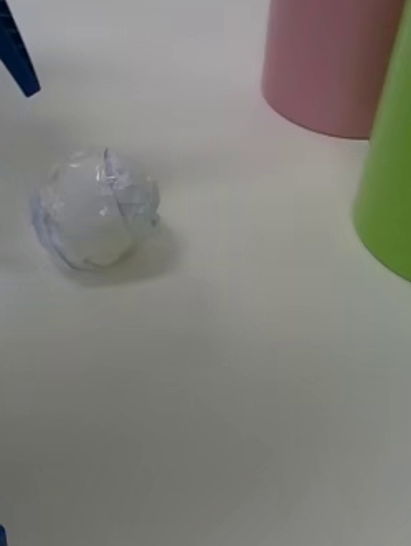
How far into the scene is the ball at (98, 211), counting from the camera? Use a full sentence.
The distance from the camera to the ball at (98, 211) is 38.3 centimetres.

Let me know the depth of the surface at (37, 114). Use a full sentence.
The surface at (37, 114) has a depth from the camera of 55.1 centimetres.

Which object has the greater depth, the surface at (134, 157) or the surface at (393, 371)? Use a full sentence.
Comparing how far the surface at (134, 157) and the surface at (393, 371) are from the camera, the farther is the surface at (134, 157).

